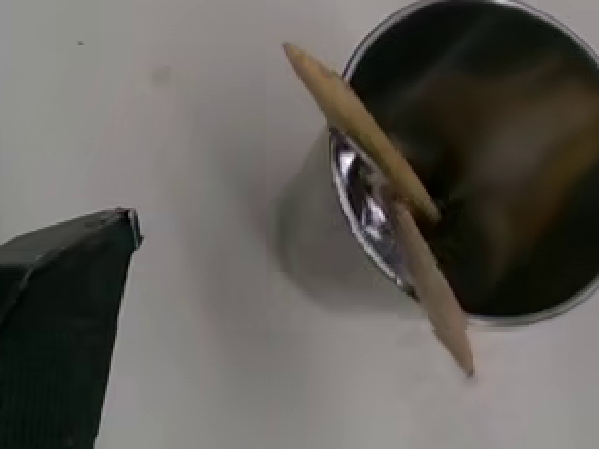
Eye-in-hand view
The camera sees the spot at (x=50, y=303) at a depth of 0.08 m.
The photo places the wooden skewer at (x=359, y=122) at a depth of 0.14 m.
The depth of the spot at (x=262, y=289) exceeds that of the spot at (x=480, y=7) by 0.06 m.
